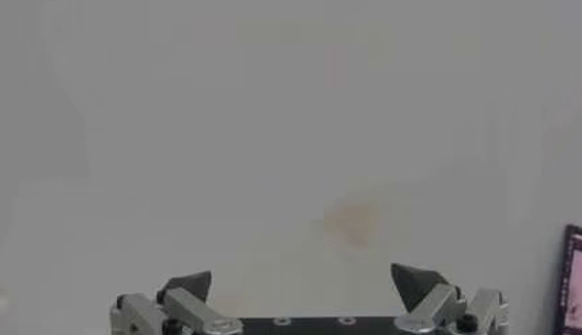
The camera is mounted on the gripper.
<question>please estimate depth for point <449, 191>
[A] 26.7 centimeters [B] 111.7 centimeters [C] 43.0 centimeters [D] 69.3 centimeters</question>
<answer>D</answer>
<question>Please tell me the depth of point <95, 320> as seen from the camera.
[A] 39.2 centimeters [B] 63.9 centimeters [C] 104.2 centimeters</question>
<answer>B</answer>
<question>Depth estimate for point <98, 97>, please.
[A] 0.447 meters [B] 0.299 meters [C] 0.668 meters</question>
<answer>C</answer>
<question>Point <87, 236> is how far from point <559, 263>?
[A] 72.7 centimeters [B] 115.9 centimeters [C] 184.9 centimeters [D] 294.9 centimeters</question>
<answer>A</answer>
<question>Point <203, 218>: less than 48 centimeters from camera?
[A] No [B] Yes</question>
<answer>A</answer>
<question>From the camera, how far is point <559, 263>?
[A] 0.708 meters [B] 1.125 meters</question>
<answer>A</answer>
